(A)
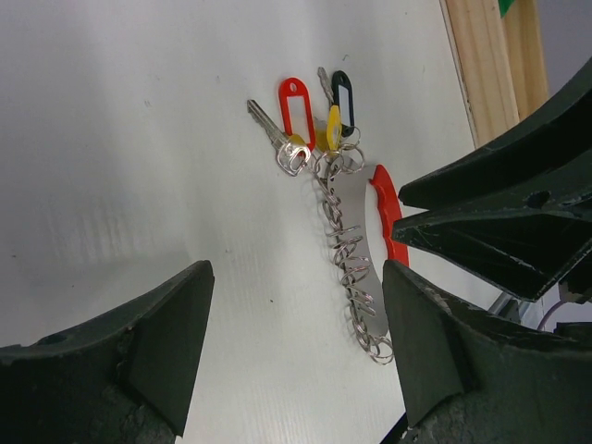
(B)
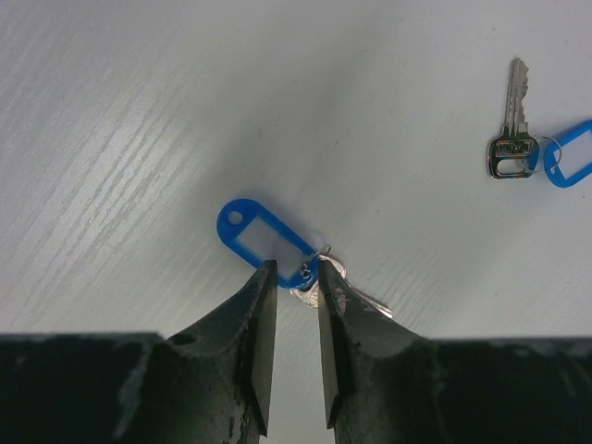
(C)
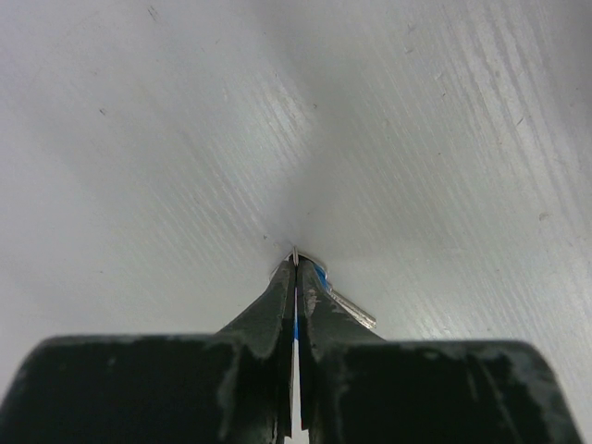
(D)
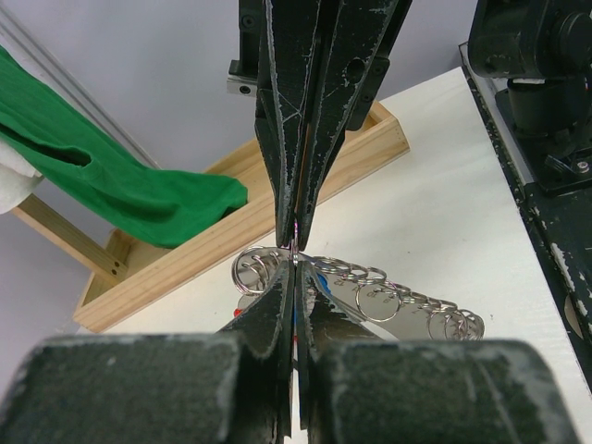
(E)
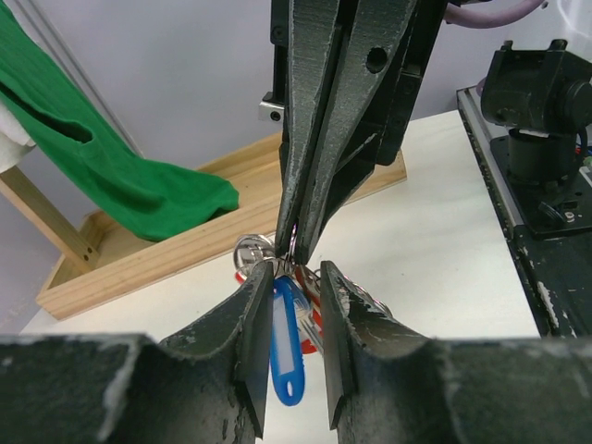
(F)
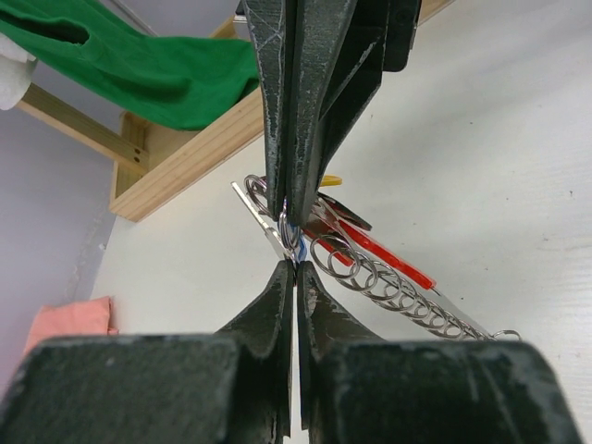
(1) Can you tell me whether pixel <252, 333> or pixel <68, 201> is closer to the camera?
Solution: Pixel <252, 333>.
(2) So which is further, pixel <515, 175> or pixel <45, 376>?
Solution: Pixel <515, 175>.
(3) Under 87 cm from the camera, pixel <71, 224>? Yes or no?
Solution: Yes.
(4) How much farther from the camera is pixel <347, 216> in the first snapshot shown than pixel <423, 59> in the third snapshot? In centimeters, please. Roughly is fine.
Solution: 15 cm.
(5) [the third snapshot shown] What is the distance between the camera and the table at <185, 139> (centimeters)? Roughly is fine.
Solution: 14 cm.
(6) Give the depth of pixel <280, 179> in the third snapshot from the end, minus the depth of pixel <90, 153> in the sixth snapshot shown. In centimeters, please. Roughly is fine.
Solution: -49 cm.
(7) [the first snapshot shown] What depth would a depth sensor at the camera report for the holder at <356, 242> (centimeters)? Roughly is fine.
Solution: 27 cm.
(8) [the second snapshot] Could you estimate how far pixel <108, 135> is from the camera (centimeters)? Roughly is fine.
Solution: 13 cm.
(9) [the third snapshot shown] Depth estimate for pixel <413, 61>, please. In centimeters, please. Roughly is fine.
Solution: 11 cm.
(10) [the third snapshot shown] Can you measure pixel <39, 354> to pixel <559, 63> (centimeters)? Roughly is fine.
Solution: 14 cm.
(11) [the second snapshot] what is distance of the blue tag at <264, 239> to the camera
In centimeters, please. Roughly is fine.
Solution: 15 cm.
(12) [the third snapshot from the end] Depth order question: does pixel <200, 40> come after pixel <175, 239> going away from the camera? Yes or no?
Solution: Yes.
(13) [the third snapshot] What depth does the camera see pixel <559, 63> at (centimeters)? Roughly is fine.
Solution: 11 cm.
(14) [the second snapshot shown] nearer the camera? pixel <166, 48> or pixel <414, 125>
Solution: Pixel <166, 48>.
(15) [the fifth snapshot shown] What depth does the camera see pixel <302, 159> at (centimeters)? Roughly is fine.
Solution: 14 cm.
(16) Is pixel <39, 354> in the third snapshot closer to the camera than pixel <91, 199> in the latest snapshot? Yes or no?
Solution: Yes.
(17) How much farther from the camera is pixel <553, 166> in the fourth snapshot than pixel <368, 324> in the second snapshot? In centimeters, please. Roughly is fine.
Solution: 25 cm.
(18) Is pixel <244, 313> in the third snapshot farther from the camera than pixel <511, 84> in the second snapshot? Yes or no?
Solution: No.
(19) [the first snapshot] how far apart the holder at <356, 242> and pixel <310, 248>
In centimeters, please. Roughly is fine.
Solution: 5 cm.
